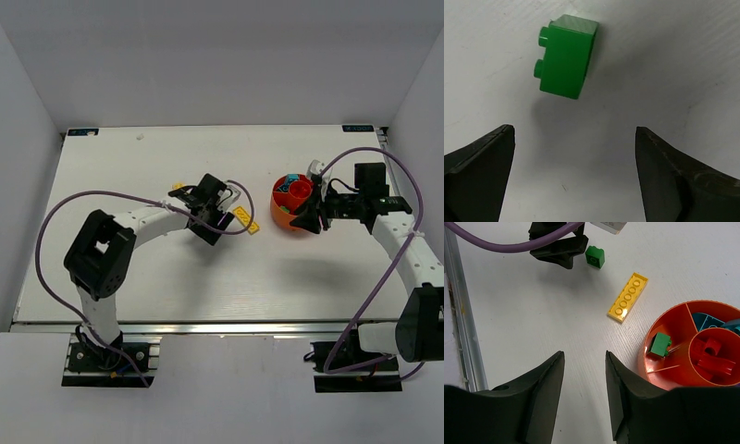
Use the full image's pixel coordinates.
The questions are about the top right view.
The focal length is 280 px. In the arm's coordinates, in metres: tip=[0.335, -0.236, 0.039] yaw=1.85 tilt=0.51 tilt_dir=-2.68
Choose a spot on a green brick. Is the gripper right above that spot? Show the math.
Green brick: at (568, 56)
Where the gripper would land: (579, 112)
Error right in the picture ≈ 0.000 m
Error up in the picture ≈ 0.043 m
Picture right, in the arm's axes = (cos(yaw), sin(yaw)) = (cos(1.85), sin(1.85)) = (-0.276, 0.961)
Picture up, in the arm's axes = (-sin(yaw), cos(yaw)) = (-0.961, -0.276)
Move = error right × picture right + error up × picture up = 0.000 × (-0.276, 0.961) + 0.043 × (-0.961, -0.276) = (-0.041, -0.012) m
New position = tip + move = (0.335, -0.236) + (-0.041, -0.012) = (0.294, -0.248) m
Distance to move = √((-0.041)² + (-0.012)²) = 0.043 m
Lined up (within 0.02 m)? 0.043 ≥ 0.02, so no
